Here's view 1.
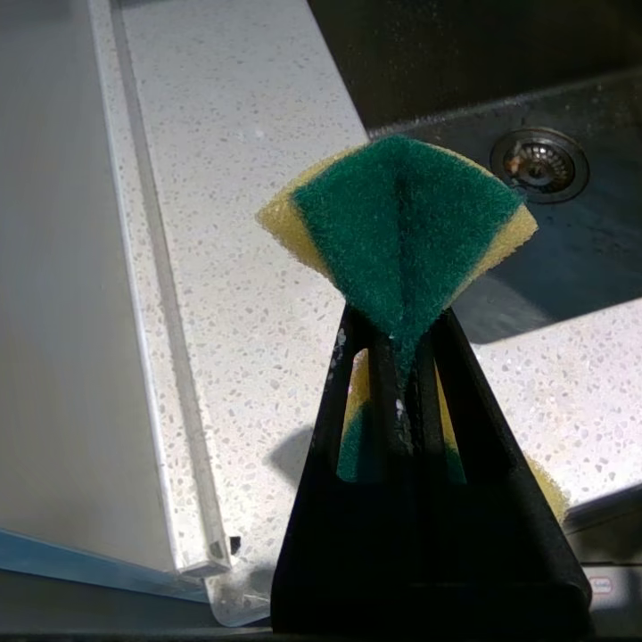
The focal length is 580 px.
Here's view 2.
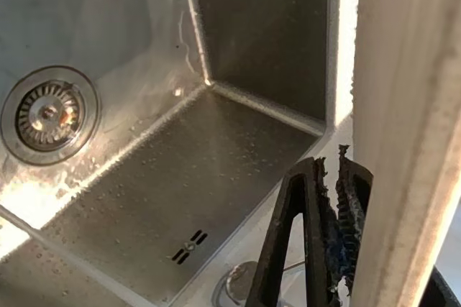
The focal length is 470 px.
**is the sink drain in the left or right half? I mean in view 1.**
right

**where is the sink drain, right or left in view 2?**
left

